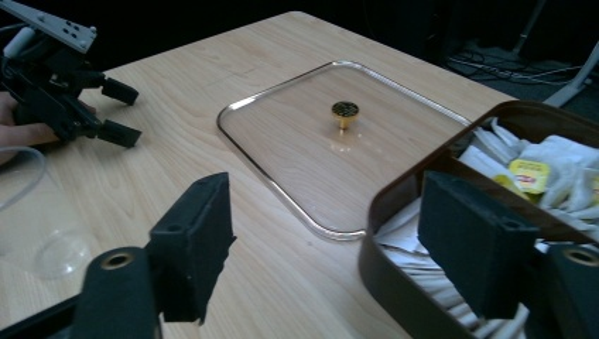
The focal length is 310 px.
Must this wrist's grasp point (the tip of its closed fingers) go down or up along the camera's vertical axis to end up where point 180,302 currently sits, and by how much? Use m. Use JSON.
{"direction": "down", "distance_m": 0.023}

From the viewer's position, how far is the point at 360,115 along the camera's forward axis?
0.398 metres

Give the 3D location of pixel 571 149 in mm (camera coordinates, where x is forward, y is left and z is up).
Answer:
(276, -247, 18)

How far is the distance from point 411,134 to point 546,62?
81.82 inches

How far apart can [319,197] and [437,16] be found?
165.3cm

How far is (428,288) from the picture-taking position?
19.8cm

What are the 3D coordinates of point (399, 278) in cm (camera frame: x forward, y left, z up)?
(18.8, -6.1, -6.7)

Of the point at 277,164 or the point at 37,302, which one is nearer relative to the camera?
the point at 37,302

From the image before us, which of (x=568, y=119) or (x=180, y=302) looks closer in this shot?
(x=180, y=302)

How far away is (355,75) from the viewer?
46.9 cm

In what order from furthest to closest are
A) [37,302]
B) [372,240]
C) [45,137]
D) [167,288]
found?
[45,137]
[37,302]
[372,240]
[167,288]

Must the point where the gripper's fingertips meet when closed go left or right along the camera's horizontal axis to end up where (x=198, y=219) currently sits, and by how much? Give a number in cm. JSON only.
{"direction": "left", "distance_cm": 3.2}

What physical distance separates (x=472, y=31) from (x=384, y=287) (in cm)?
226.5

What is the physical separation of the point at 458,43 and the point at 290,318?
2070 mm

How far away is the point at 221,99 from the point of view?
16.90 inches

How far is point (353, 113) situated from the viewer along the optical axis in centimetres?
35.3

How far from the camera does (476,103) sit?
0.413 m

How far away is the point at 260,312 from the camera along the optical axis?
8.99 inches

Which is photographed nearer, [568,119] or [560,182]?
[560,182]

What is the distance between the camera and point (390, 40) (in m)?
1.628

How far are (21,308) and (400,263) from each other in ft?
0.940

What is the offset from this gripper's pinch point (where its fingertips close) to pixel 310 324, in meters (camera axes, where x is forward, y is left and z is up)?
(0.110, 0.001, -0.106)

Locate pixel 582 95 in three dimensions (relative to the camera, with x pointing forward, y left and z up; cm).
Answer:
(158.1, -146.9, 38.3)

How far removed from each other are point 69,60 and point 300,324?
0.331 metres

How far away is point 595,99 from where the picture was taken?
1553 mm

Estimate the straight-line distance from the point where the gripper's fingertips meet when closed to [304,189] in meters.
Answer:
0.199

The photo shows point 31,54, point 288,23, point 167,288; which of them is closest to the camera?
point 167,288
